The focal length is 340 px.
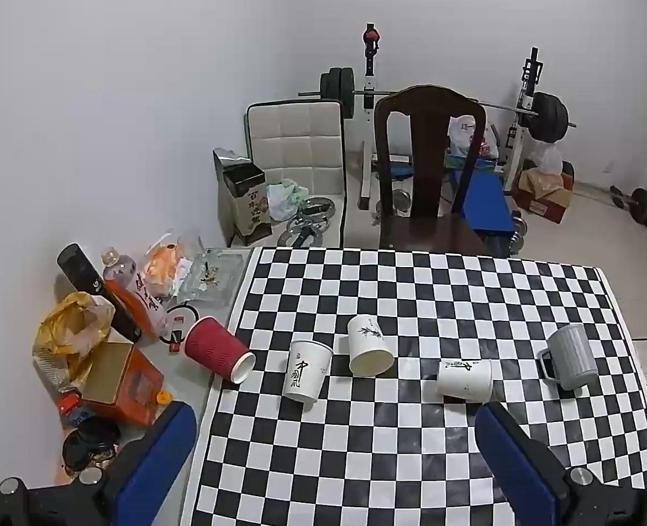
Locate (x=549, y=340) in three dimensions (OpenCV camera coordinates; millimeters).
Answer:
(415, 130, 511)

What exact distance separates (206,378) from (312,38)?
205.8 centimetres

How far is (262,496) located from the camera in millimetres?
408

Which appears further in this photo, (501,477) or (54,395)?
(54,395)

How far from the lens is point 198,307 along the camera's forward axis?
0.68m

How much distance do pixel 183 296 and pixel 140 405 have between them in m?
0.27

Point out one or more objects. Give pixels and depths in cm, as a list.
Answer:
- grey ribbed mug (570, 357): 45.3 cm
- red ribbed paper cup (218, 350): 52.1 cm
- white paper cup (308, 379): 49.1 cm
- checkered table (387, 483): 41.0 cm
- orange box (121, 380): 43.8 cm
- yellow bag (72, 328): 45.3 cm

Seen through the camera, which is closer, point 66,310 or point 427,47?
point 66,310

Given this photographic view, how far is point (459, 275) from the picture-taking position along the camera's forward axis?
681mm

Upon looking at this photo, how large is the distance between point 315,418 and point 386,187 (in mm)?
980

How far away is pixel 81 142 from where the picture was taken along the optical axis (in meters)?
0.51

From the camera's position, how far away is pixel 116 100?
58.6 cm

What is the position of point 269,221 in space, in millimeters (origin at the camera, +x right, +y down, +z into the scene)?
(-199, -156, 1251)

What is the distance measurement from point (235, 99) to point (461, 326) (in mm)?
1148

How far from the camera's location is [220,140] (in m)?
1.12

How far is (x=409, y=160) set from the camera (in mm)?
2290

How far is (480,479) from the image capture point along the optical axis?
1.288 ft

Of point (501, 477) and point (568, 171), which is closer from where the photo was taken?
point (501, 477)
